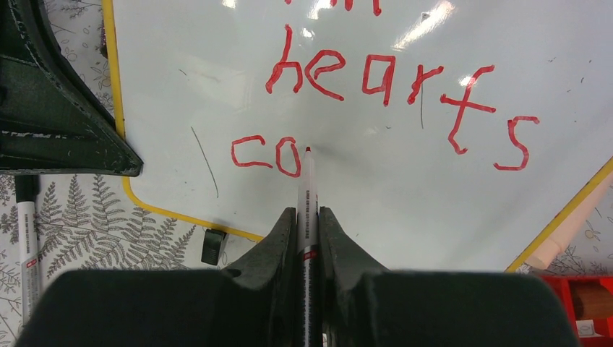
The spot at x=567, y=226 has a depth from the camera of 10.5 inches.
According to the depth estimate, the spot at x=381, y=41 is 6.2 inches from the camera.
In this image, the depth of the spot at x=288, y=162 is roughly 8.0 inches.
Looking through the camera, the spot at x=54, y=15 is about 11.5 inches away.
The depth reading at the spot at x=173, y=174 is 8.7 inches.
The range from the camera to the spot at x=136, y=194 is 9.3 inches.
